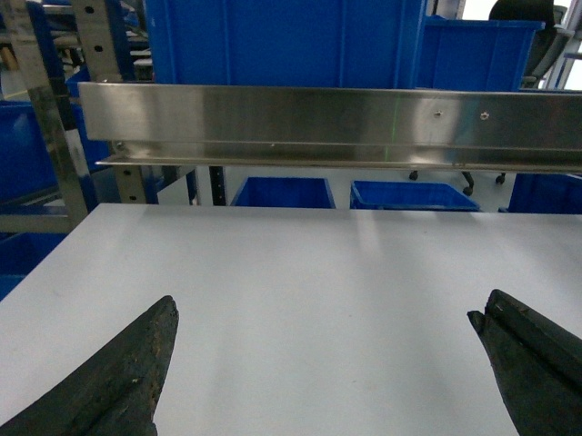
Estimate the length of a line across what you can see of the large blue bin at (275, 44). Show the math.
True size ≈ 31.5 cm
Edge pixels: (151, 44), (418, 44)
Size in the image = 418 − 151 = 267 px
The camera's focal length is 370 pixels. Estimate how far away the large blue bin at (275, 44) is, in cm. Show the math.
Distance = focal length × true size / size in the image = 370 × 31.5 / 267 = 43.7 cm
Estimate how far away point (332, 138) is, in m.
0.459
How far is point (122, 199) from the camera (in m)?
0.672
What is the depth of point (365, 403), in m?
0.288
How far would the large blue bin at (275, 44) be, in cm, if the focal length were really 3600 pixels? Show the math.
Distance = focal length × true size / size in the image = 3600 × 31.5 / 267 = 424.7 cm
